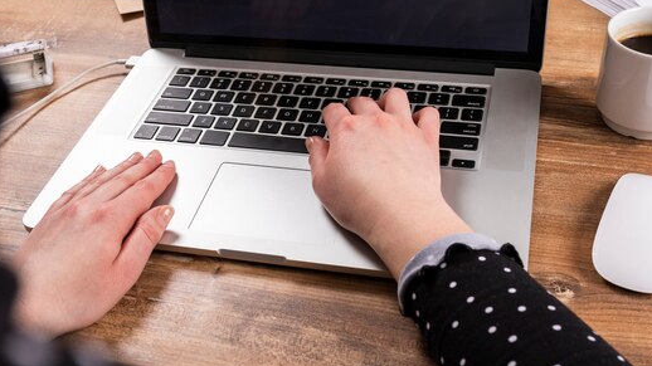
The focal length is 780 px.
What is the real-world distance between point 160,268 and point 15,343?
1.61 feet

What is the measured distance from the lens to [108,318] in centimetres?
68

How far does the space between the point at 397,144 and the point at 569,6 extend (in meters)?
0.43

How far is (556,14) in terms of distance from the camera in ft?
3.33

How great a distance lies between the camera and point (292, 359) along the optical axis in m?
0.63

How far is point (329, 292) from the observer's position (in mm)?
683

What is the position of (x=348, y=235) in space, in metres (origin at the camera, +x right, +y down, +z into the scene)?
(0.02, 0.05, 0.70)

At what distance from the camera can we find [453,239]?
633 mm

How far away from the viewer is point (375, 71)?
2.93 feet

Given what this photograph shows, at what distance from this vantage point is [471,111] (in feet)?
2.70

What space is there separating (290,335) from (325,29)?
1.27 ft

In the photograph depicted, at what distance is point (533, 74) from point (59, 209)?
1.69ft

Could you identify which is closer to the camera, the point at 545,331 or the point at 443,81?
the point at 545,331

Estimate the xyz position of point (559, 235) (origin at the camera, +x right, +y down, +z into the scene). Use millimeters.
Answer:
(214, 48, 711)

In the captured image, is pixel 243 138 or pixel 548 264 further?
pixel 243 138

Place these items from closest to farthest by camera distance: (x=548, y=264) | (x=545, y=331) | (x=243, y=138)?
(x=545, y=331) → (x=548, y=264) → (x=243, y=138)

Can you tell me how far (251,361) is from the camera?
24.9 inches

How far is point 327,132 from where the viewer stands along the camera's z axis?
799 millimetres

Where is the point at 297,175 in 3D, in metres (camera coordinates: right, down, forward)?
(-0.03, -0.01, 0.77)

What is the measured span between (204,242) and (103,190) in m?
0.11

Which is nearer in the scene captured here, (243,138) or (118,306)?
(118,306)

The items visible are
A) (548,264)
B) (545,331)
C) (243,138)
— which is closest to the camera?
(545,331)

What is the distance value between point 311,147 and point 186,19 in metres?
0.27
